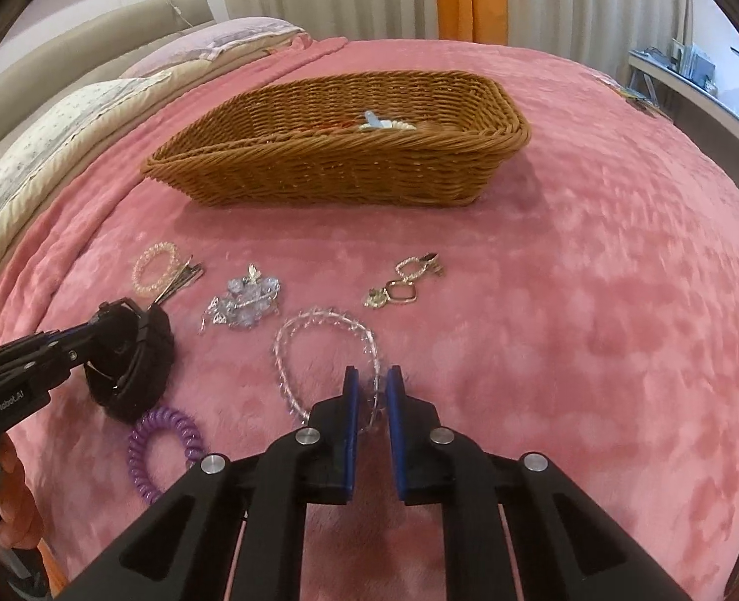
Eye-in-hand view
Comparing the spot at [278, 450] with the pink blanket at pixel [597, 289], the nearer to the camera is the spot at [278, 450].
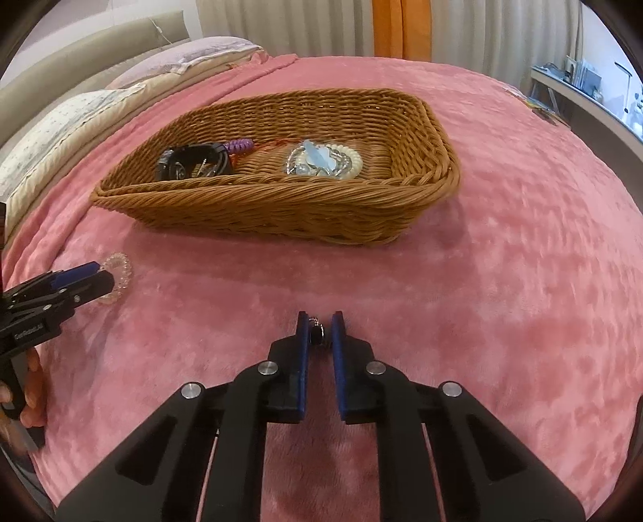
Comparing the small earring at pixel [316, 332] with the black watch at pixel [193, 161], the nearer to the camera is the small earring.
